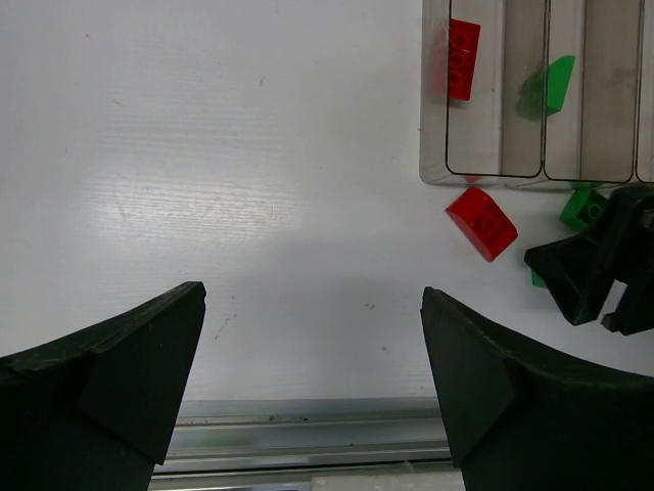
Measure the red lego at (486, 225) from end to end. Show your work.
Physical size ~ 5.9 cm
Edges: (461, 195), (505, 248)
Apparent size = sqrt((505 - 461)**2 + (248 - 195)**2) = 69 px
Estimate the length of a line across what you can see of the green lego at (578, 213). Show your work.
Physical size ~ 3.8 cm
Edges: (570, 226), (595, 190)
Apparent size = sqrt((595 - 570)**2 + (226 - 190)**2) = 44 px
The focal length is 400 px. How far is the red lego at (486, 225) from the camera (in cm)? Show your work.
Distance from the camera = focal length * physical size / apparent size = 400 * 5.9 / 69 = 34.2 cm
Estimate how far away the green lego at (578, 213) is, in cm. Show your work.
Distance from the camera = focal length * physical size / apparent size = 400 * 3.8 / 44 = 34.5 cm
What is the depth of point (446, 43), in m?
0.316
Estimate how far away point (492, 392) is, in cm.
8.6
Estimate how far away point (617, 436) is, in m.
0.053
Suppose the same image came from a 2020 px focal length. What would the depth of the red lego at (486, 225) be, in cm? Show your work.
Distance from the camera = focal length * physical size / apparent size = 2020 * 5.9 / 69 = 172.7 cm
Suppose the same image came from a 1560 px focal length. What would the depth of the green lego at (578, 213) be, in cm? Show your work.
Distance from the camera = focal length * physical size / apparent size = 1560 * 3.8 / 44 = 134.7 cm
